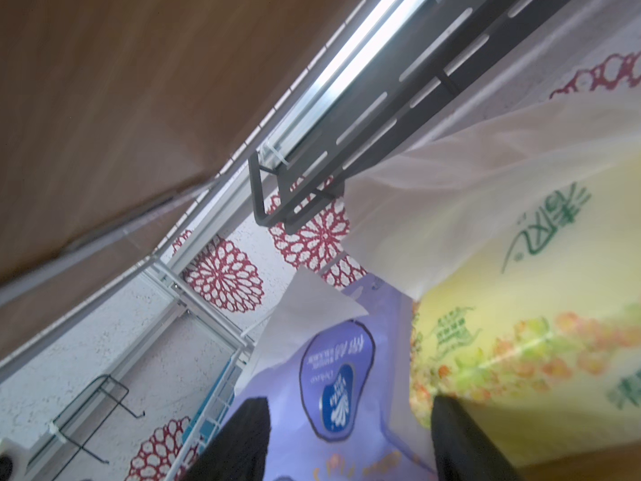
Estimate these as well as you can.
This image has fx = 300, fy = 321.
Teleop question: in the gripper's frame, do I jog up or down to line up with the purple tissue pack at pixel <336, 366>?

Down.

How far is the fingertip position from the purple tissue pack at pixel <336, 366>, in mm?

47 mm.

